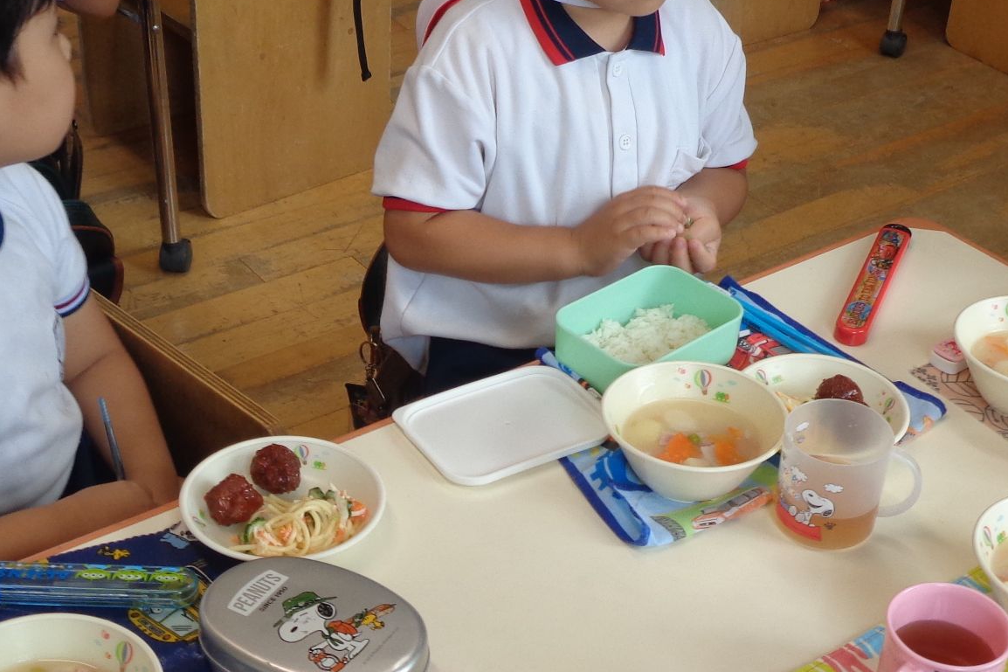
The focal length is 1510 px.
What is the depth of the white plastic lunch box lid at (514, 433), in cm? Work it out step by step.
Edges: (420, 451), (595, 393)
Real span ≈ 17.6 cm
Span in pixels = √((595 − 420)² + (451 − 393)²) = 184 px
Distance = focal length × real span ÷ span in pixels = 1510 × 17.6 ÷ 184 = 144.4 cm
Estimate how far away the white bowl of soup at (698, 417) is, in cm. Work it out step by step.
Edges: (602, 413), (785, 413)
Real span ≈ 17.4 cm
Span in pixels = 785 − 602 = 183 px
Distance = focal length × real span ÷ span in pixels = 1510 × 17.4 ÷ 183 = 143.6 cm
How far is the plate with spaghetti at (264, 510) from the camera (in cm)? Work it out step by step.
Edges: (180, 501), (383, 493)
Real span ≈ 17.4 cm
Span in pixels = √((383 − 180)² + (501 − 493)²) = 203 px
Distance = focal length × real span ÷ span in pixels = 1510 × 17.4 ÷ 203 = 129.4 cm
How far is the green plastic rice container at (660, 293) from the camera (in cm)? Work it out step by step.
Edges: (555, 350), (741, 307)
Real span ≈ 19.5 cm
Span in pixels = √((741 − 555)² + (350 − 307)²) = 191 px
Distance = focal length × real span ÷ span in pixels = 1510 × 19.5 ÷ 191 = 154.2 cm
